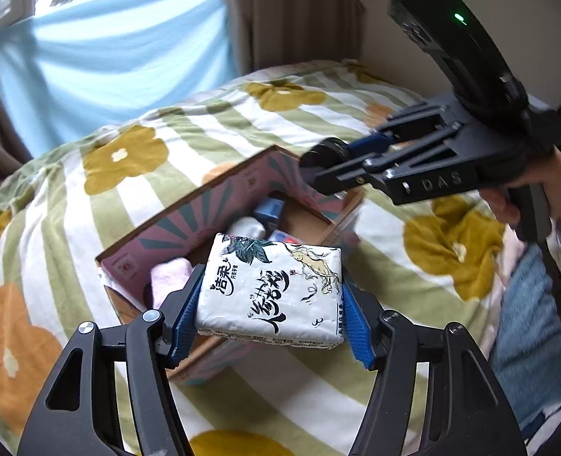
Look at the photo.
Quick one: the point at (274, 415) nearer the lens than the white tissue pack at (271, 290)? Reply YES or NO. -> NO
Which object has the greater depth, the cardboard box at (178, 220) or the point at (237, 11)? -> The point at (237, 11)
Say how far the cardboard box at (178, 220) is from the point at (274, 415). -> 28 centimeters
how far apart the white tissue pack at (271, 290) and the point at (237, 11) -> 108 centimeters
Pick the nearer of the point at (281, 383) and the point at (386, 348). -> The point at (386, 348)
